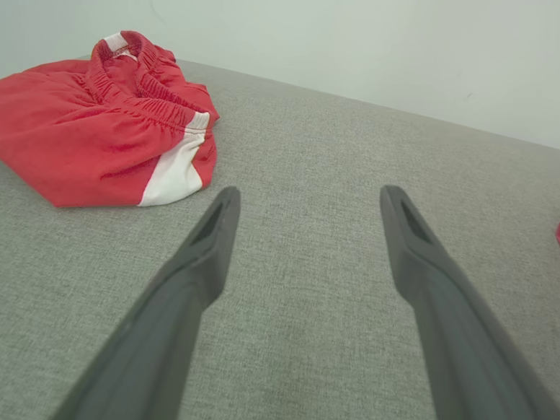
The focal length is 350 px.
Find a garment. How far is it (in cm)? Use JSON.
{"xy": [95, 124], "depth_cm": 22.0}
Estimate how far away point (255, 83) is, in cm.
43.9
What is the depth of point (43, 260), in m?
0.190
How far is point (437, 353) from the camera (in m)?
0.070
